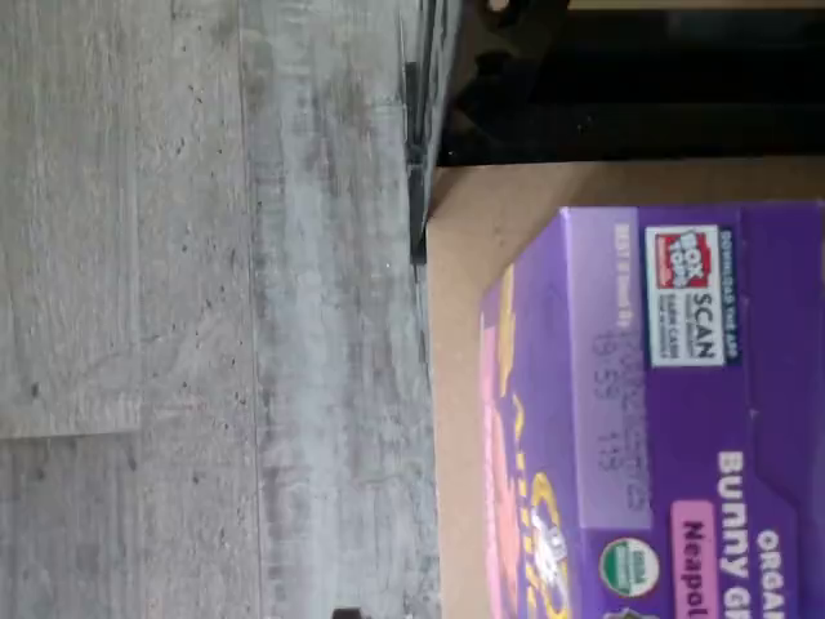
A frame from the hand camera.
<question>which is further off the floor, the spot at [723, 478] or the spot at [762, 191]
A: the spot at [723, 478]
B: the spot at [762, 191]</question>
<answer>A</answer>
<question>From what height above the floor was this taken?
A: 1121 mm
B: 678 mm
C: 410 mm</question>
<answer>C</answer>
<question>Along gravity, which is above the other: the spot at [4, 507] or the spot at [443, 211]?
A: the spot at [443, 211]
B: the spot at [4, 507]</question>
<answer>A</answer>
